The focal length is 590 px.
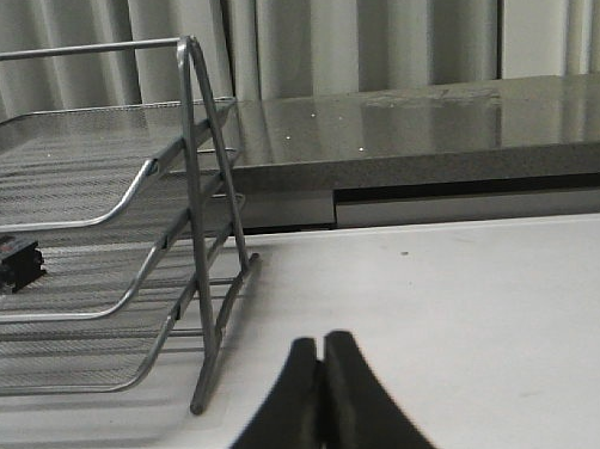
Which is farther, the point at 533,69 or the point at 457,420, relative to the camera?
the point at 533,69

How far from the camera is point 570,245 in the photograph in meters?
0.643

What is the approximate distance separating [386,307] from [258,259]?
0.190 meters

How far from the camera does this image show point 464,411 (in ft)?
1.353

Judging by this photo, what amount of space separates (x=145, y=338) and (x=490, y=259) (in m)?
0.364

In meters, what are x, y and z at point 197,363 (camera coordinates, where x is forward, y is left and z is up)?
(0.505, 0.087, -0.118)

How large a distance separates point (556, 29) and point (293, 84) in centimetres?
55.8

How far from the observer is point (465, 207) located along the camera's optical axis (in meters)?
0.736

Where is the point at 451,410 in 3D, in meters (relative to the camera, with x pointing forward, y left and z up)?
(0.415, -0.107, -0.131)

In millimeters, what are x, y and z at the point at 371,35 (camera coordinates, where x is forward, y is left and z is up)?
(1268, -154, 409)

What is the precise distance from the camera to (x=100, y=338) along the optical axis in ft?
1.831

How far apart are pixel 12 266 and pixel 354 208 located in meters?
0.421

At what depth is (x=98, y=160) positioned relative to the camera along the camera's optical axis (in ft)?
2.006

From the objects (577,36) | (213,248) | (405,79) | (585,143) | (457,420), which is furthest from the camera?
(405,79)

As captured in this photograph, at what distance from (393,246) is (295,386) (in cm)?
60.7

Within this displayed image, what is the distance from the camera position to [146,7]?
4.214 ft

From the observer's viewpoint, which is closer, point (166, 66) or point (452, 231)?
point (452, 231)

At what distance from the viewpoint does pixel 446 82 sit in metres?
1.283

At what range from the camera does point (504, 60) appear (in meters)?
1.224

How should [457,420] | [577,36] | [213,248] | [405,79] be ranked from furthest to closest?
[405,79], [577,36], [213,248], [457,420]

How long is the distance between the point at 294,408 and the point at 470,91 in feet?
3.698

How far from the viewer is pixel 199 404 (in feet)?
1.449

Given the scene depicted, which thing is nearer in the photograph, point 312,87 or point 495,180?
point 495,180
